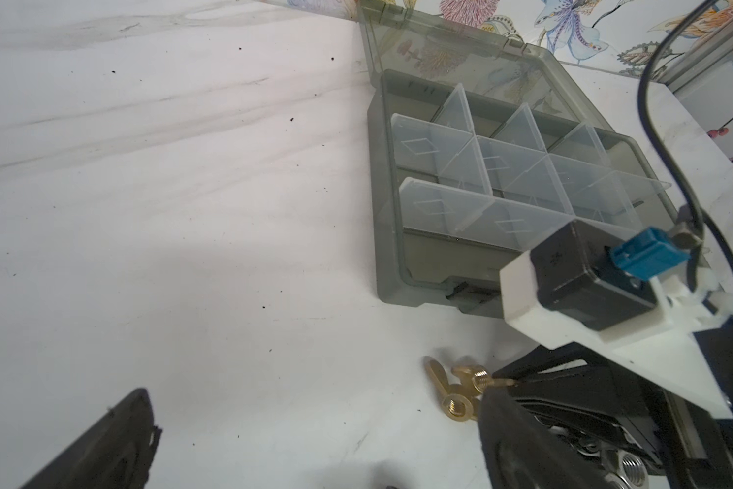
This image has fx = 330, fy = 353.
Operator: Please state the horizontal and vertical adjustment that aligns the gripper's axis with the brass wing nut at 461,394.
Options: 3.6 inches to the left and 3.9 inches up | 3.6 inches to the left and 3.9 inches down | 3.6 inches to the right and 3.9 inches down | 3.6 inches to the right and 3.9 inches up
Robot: 3.6 inches to the right and 3.9 inches down
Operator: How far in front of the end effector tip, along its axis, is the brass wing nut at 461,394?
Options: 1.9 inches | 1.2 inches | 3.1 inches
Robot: 3.1 inches
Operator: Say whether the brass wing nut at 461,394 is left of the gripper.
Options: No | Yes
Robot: No
